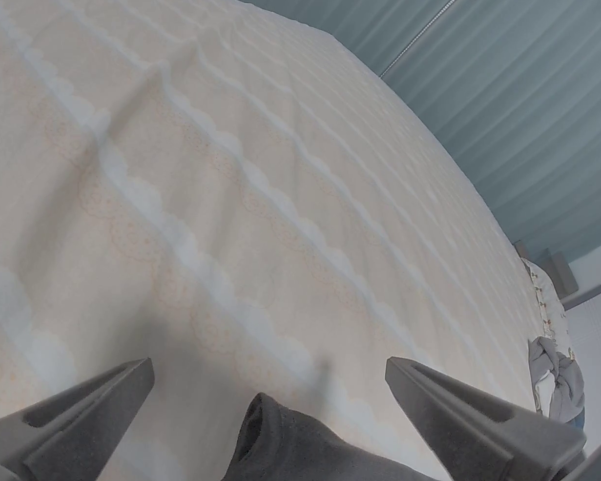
> Which would the camera see as farther away: pixel <128, 235> or pixel <145, 372>?
Pixel <128, 235>
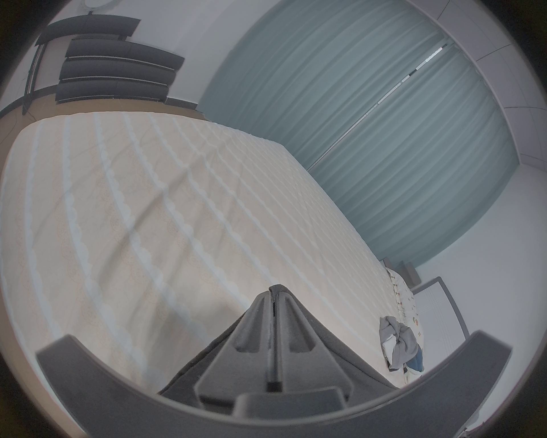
> Which would the camera see as farther away: pixel <191, 346> or pixel <261, 130>?
Pixel <261, 130>
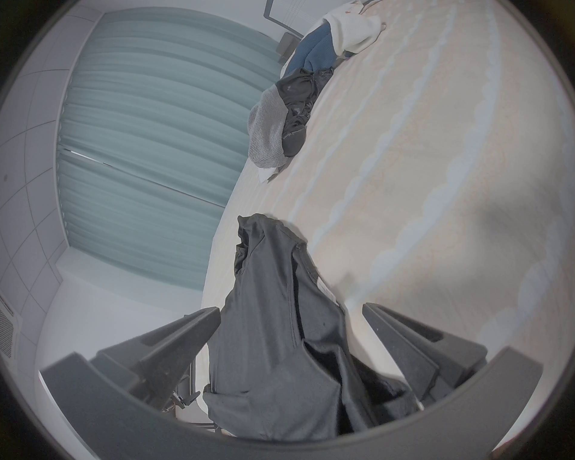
> Which would the camera see as farther away: pixel <293, 181> or pixel <301, 221>?
Pixel <293, 181>
